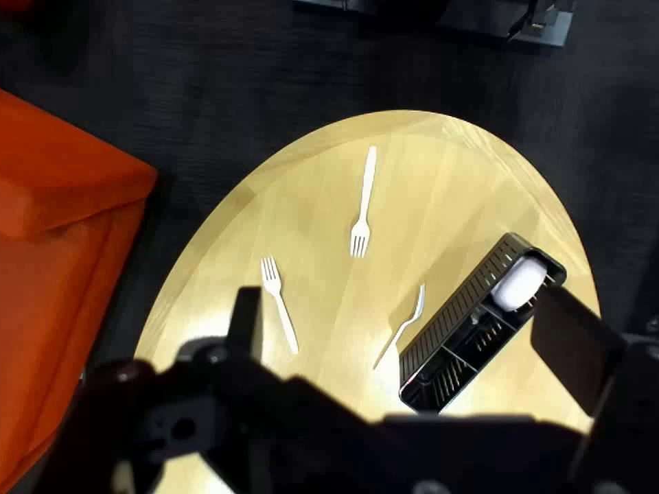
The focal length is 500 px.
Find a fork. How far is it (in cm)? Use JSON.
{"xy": [280, 302], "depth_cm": 76.9}
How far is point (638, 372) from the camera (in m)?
0.10
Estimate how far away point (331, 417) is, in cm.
8.8
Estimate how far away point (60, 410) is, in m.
1.16
